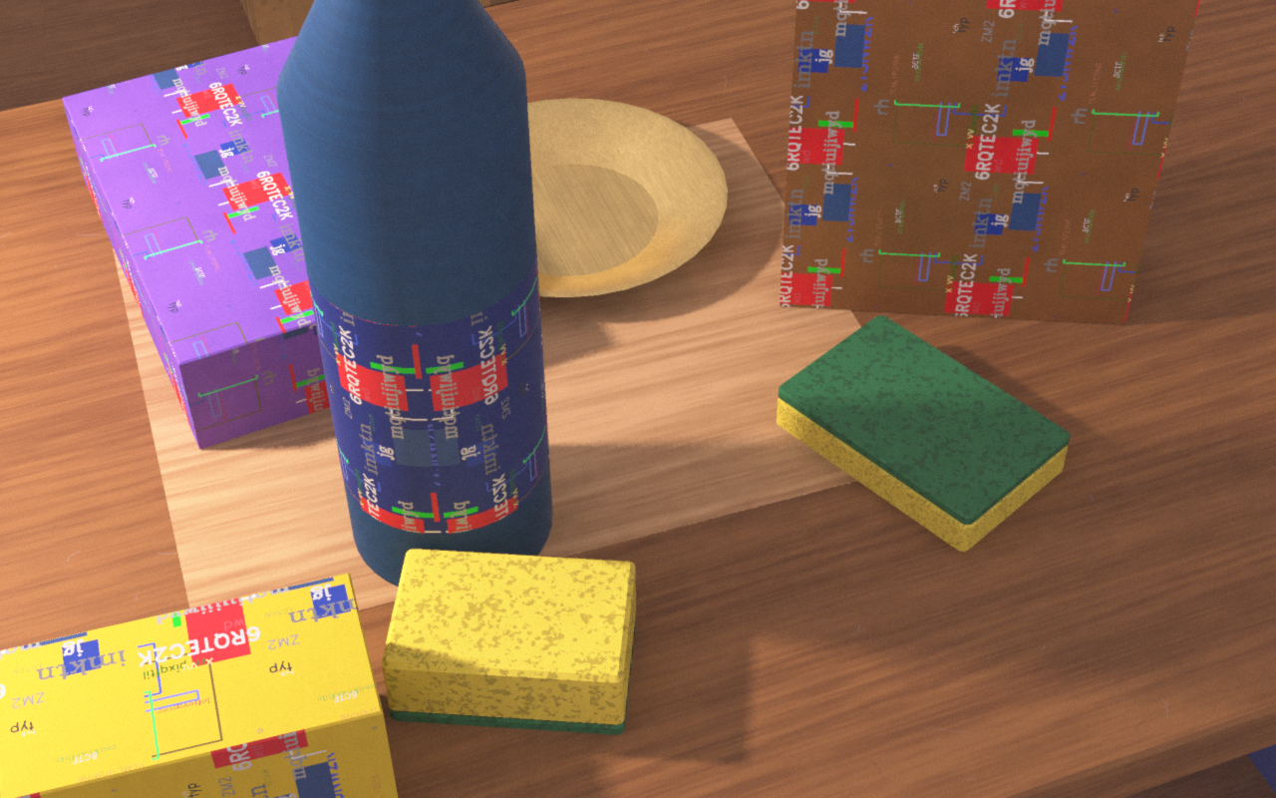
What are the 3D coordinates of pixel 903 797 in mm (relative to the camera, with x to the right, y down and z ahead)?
(102, 153, 733)

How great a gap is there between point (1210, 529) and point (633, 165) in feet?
1.166

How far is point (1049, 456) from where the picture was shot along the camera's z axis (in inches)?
32.65

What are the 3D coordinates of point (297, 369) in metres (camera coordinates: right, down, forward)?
(-0.154, -0.013, 0.861)

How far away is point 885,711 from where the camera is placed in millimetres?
761

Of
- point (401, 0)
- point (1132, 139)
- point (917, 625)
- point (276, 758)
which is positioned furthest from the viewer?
point (1132, 139)

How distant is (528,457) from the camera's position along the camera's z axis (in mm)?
776

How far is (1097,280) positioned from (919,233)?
0.292 ft

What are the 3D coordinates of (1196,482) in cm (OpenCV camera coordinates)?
(24.9, 3.7, 84.8)

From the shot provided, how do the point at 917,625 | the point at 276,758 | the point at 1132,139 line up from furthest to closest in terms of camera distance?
1. the point at 1132,139
2. the point at 917,625
3. the point at 276,758

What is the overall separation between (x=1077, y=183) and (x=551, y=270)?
0.259 metres

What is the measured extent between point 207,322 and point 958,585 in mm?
349

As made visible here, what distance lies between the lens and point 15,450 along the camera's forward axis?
869 mm

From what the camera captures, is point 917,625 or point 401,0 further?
point 917,625

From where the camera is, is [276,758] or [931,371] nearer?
[276,758]

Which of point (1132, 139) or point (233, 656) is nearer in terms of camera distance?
point (233, 656)

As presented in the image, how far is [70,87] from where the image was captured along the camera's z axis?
241.1 cm

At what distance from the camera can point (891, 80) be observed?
83.3 centimetres

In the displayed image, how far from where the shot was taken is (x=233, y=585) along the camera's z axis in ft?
2.660

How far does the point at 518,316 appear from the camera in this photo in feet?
2.367

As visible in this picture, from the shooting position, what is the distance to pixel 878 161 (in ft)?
2.837

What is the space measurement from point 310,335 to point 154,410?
0.093 meters

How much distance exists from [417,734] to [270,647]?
0.090 m
